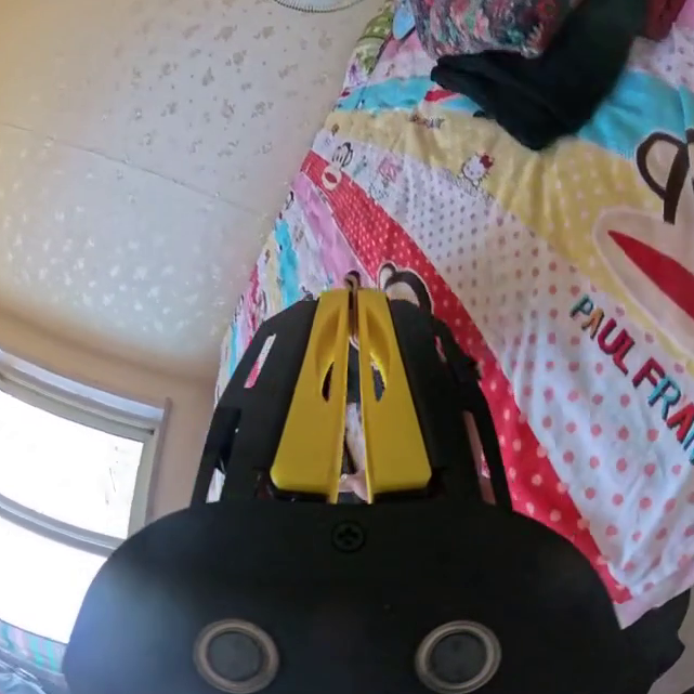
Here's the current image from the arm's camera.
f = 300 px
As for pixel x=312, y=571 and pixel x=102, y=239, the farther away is pixel x=102, y=239.
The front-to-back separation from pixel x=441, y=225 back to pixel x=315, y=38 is 47.9cm.
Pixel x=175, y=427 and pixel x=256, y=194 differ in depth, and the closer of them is pixel x=256, y=194.
